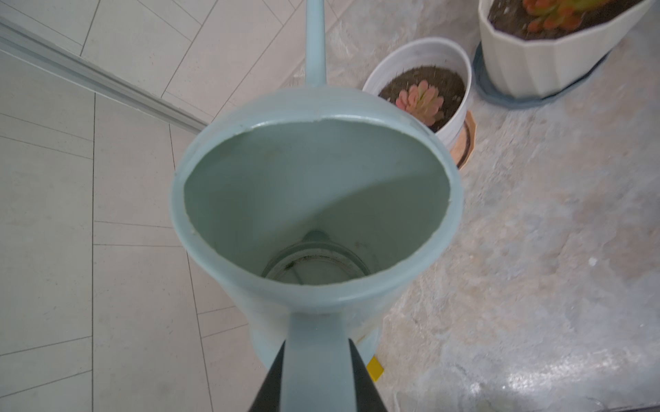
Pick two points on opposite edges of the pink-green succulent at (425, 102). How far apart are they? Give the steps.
True size ≈ 5.3 cm
Edge pixels: (407, 91), (443, 113)
Size in pixels = √((443 − 407)² + (113 − 91)²) = 42 px
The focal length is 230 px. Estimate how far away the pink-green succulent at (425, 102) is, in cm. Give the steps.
Distance from the camera = focal length × true size / size in pixels = 230 × 5.3 / 42 = 29.0 cm
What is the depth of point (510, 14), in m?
0.260
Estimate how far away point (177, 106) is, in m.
0.543
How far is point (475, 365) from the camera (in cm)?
30.7
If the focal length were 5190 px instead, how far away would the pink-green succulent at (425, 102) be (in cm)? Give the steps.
Distance from the camera = focal length × true size / size in pixels = 5190 × 5.3 / 42 = 654.9 cm
